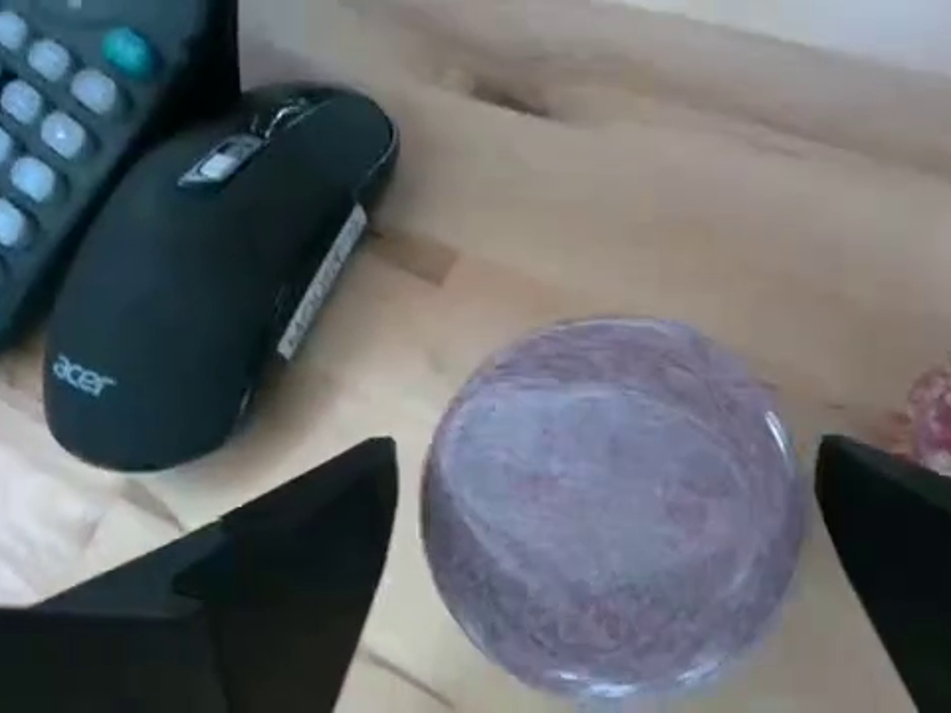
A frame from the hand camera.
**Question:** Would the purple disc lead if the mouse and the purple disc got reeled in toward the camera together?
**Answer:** yes

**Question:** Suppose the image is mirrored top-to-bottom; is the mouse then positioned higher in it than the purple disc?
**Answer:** no

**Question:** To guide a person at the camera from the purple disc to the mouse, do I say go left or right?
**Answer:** left

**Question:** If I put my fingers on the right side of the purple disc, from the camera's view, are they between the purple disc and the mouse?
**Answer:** no

